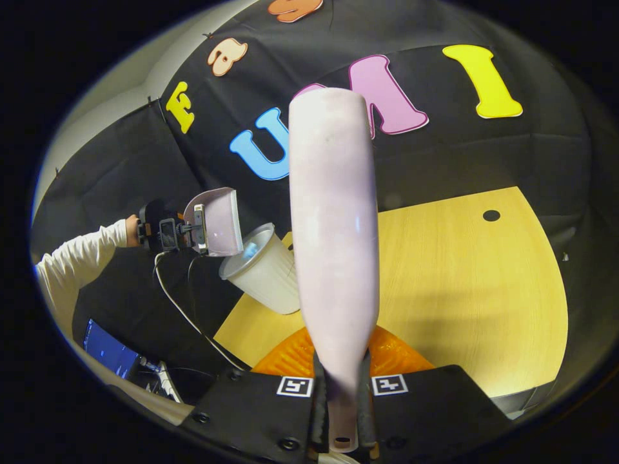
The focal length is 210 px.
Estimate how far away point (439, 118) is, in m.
0.430
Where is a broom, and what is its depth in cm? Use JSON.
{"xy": [334, 232], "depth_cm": 7.9}
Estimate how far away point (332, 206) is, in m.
0.078
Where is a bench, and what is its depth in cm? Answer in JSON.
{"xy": [469, 290], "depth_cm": 34.2}
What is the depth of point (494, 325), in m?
0.251
